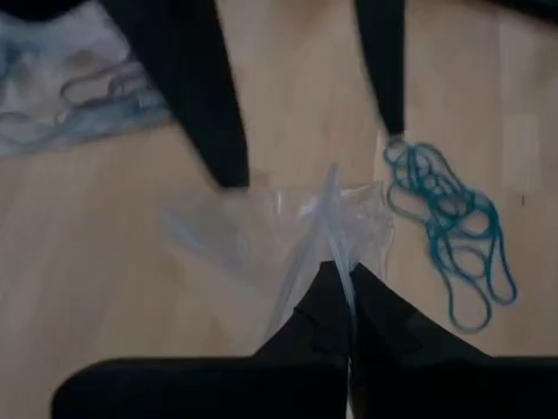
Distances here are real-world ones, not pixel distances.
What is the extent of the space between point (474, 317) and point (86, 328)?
288mm

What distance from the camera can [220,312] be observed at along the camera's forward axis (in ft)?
0.90

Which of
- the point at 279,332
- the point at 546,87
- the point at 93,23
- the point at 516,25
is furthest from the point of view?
the point at 516,25

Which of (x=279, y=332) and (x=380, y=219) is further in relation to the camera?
(x=380, y=219)

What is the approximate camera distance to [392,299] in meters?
0.08

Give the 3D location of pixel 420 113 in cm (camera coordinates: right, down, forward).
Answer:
(13.8, -9.4, 35.7)

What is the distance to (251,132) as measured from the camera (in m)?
0.33

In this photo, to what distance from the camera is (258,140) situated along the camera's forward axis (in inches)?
12.82

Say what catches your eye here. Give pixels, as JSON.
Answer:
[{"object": "clear plastic bag", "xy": [287, 227]}]

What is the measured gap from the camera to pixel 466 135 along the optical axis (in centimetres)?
35.5

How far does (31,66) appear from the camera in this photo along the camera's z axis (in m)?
0.31

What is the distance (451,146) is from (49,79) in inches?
13.81

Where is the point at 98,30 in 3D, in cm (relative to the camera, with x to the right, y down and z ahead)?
(-14.9, -14.8, 32.7)

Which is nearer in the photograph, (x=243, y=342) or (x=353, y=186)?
(x=243, y=342)

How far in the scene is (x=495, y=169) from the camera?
34.5 cm

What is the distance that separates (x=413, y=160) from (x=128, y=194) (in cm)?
24.3

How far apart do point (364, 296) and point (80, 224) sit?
259 millimetres

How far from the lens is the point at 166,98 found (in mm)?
82
